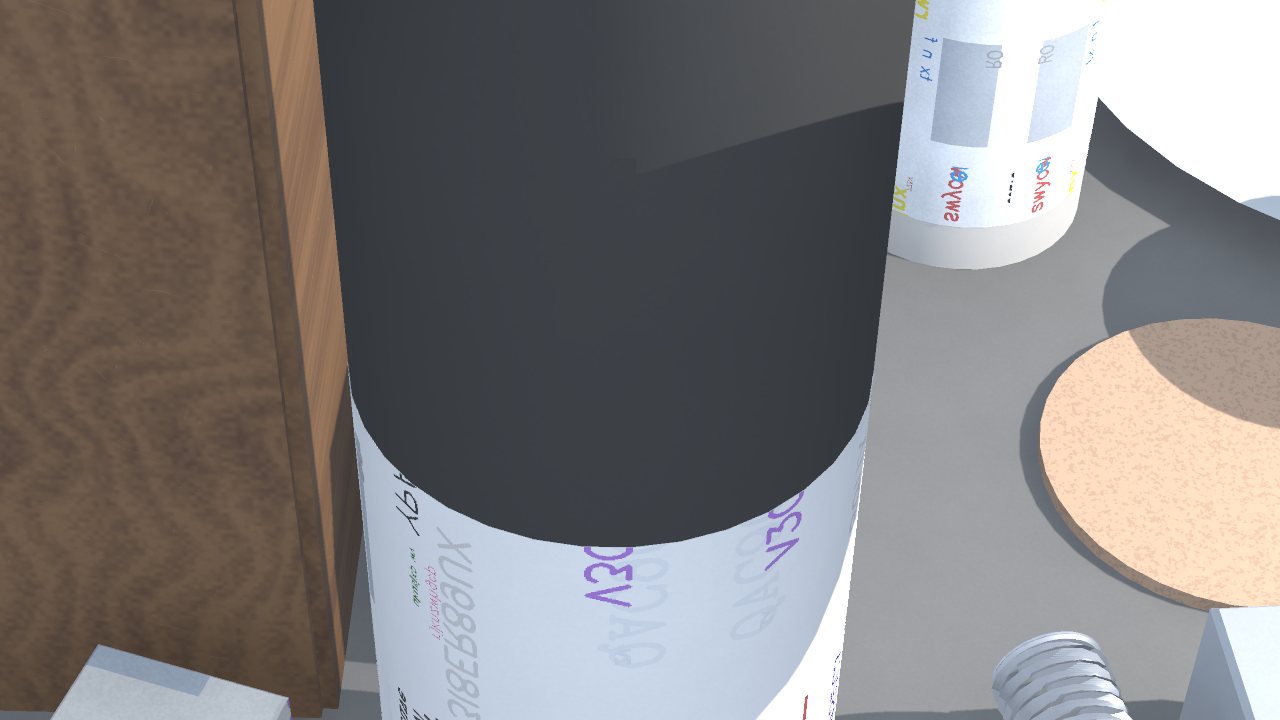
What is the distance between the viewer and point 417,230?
0.342m

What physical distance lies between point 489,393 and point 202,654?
0.196 m

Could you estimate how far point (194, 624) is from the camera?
52.1cm

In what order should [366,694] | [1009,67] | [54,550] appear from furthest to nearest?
1. [1009,67]
2. [366,694]
3. [54,550]

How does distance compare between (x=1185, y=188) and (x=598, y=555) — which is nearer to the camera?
(x=598, y=555)

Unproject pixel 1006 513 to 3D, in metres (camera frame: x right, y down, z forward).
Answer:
(0.090, 0.038, 0.590)

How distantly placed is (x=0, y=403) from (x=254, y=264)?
6.6 centimetres

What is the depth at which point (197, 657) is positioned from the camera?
528 millimetres

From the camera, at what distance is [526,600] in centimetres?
38.6

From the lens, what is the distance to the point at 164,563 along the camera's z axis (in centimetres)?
50.7

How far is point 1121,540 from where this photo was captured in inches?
22.80

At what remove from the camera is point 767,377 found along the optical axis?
0.358m

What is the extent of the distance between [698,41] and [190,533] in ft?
0.731

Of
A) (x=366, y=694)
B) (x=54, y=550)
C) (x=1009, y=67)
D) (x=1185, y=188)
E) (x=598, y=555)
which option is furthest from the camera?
(x=1185, y=188)

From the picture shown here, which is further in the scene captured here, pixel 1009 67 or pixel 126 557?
pixel 1009 67

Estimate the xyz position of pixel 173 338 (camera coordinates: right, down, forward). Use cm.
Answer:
(-8.9, -0.4, 46.1)

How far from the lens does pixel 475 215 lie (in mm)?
332

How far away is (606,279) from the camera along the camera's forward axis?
33.5 cm

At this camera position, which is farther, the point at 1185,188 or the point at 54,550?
the point at 1185,188

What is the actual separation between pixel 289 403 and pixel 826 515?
130 mm

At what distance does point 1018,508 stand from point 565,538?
0.242 m

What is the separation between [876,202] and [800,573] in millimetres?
72

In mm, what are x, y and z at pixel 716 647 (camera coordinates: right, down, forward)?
(13, 47, 396)
